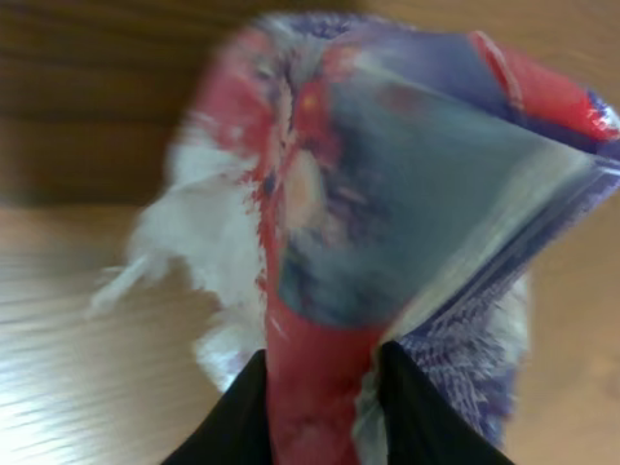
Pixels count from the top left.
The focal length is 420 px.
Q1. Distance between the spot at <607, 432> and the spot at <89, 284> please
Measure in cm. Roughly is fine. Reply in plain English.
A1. In the real scene, the spot at <607, 432> and the spot at <89, 284> are separated by 58 cm, point to point.

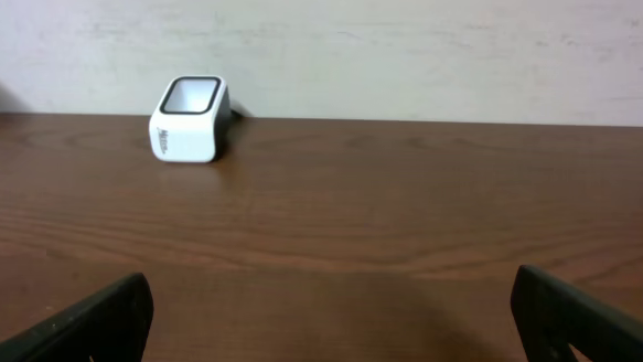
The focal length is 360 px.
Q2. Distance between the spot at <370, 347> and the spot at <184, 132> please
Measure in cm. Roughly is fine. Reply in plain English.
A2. In the real scene, the spot at <370, 347> and the spot at <184, 132> are separated by 34 cm, point to point.

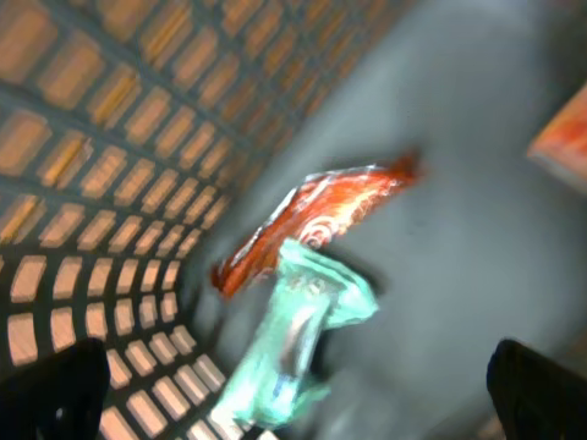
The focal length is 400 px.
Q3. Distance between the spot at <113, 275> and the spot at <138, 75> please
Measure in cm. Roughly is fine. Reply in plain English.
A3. In the real scene, the spot at <113, 275> and the spot at <138, 75> are separated by 14 cm, point to point.

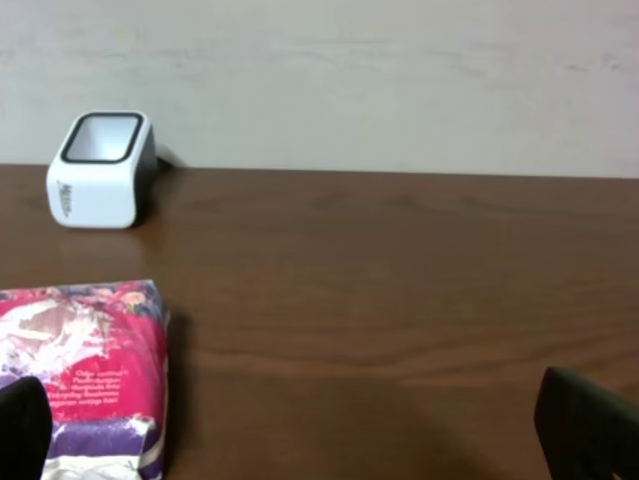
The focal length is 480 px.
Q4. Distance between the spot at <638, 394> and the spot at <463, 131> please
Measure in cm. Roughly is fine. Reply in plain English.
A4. In the real scene, the spot at <638, 394> and the spot at <463, 131> are separated by 35 cm, point to point.

